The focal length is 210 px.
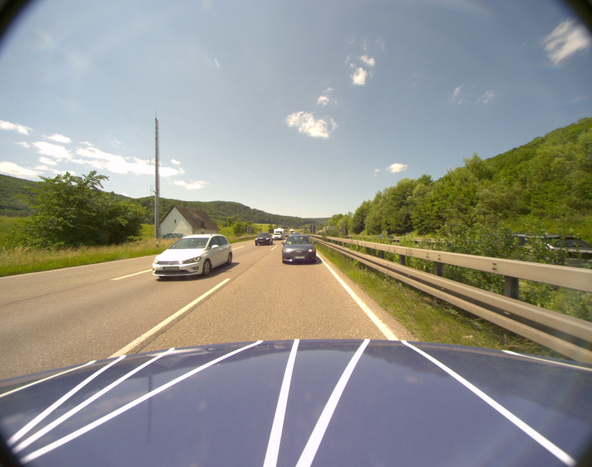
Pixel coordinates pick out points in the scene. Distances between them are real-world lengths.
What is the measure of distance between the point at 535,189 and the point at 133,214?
156ft

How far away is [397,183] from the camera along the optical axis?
205 ft

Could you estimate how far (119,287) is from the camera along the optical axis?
6870mm

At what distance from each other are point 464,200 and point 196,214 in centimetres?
4730

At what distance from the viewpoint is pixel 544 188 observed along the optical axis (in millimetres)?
22880

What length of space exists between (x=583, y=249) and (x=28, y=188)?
104ft

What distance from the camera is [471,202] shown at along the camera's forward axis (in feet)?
94.6

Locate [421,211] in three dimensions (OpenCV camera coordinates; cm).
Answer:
(2412, -472, 4019)

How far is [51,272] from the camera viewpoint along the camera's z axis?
34.3ft

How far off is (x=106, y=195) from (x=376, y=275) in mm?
30989

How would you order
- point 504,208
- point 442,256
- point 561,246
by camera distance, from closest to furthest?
point 561,246
point 442,256
point 504,208

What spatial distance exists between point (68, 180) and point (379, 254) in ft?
91.3

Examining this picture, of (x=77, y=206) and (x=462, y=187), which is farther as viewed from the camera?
(x=462, y=187)

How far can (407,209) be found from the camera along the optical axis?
4778 centimetres

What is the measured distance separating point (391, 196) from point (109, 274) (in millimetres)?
56812

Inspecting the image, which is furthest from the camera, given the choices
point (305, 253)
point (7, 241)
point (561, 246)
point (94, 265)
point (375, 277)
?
point (7, 241)

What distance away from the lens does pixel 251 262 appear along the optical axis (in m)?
11.7

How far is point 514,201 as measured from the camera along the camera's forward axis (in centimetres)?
2497

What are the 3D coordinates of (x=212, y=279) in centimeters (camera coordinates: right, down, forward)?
(-313, 161, 773)

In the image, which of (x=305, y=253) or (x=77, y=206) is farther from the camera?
(x=77, y=206)

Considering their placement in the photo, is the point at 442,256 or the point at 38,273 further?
the point at 38,273

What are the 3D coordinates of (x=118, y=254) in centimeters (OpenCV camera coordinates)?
(-1334, 137, 1554)

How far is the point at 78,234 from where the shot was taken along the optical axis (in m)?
19.5
